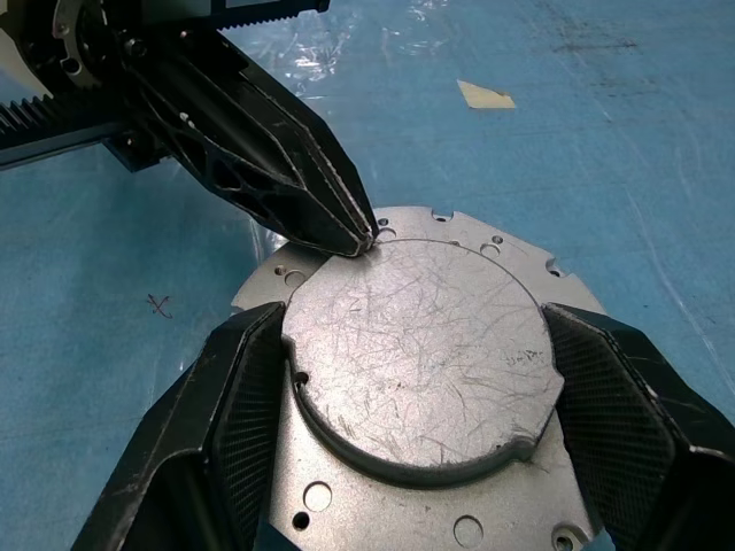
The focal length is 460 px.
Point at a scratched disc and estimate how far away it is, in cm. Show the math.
Pixel: (427, 381)
Endpoints: (298, 400), (544, 324)
Size in pixels = √((544 − 298)² + (400 − 324)²) = 257 px
Real size ≈ 5.2 cm
Depth = focal length × real size ÷ size in pixels = 460 × 5.2 ÷ 257 = 9.3 cm
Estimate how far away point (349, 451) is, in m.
0.079
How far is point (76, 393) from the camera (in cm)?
13.4
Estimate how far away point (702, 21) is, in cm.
30.4
